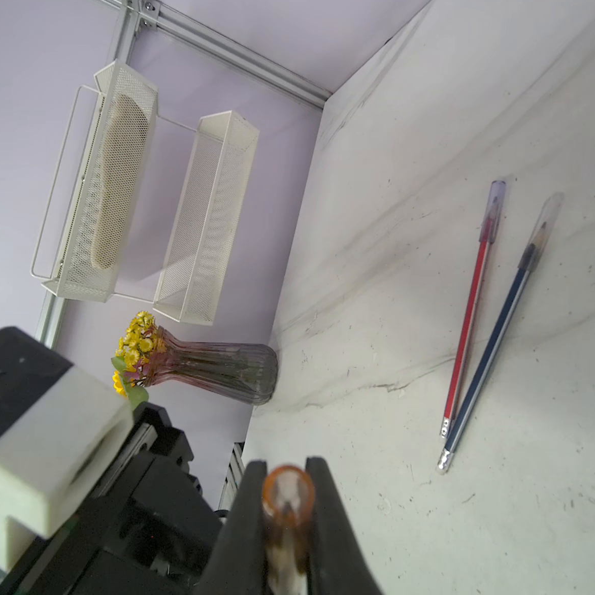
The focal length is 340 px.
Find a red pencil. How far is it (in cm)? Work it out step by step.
Location: (497, 192)
Edge pixels: (443, 437), (499, 181)
Apparent size = √((499 - 443)² + (437 - 181)²) = 262 px
Actual size ≈ 19.4 cm
Depth = focal length × actual size / apparent size = 340 × 19.4 / 262 = 25.2 cm
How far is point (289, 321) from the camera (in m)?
0.62
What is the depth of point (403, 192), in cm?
39.5
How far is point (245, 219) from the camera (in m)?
0.71
